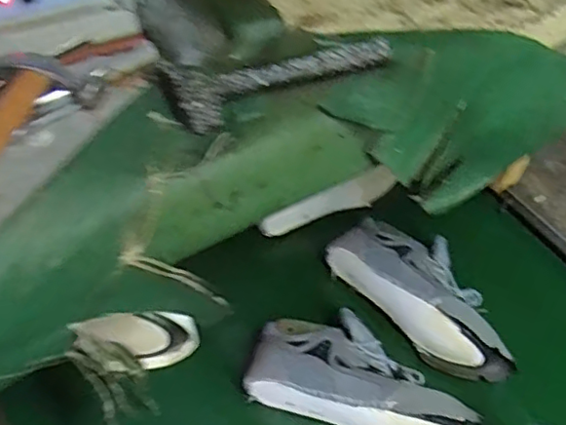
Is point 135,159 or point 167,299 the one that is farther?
point 167,299

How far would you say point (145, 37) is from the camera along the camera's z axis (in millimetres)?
558

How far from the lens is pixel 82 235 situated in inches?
17.50

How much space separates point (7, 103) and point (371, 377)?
0.479 meters

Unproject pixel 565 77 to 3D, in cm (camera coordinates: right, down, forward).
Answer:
(31.3, -15.0, 65.5)

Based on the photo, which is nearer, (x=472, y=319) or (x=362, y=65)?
(x=362, y=65)

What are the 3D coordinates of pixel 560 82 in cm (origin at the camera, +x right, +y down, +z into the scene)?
(30.9, -14.5, 65.7)

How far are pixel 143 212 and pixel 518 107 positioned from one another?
44.1 centimetres

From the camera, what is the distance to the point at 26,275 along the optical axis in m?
0.432

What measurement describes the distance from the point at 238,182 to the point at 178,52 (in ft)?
0.501

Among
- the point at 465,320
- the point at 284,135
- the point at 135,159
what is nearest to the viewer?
the point at 135,159

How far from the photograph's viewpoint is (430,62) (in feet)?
1.791

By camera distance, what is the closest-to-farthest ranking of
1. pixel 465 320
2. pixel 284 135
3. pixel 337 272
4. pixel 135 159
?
pixel 135 159
pixel 284 135
pixel 465 320
pixel 337 272

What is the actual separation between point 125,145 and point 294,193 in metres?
0.155

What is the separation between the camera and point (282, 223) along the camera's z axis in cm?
89.7

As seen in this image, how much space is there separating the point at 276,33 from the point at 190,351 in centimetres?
43.2

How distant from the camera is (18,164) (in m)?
0.466

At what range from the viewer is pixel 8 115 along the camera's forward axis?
47.7cm

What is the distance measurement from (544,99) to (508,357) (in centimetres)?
31.8

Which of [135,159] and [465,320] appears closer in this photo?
[135,159]

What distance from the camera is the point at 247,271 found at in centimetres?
89.1

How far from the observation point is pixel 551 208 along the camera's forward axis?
909mm

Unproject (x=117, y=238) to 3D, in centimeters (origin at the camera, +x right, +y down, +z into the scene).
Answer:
(-12.8, 2.0, 45.8)
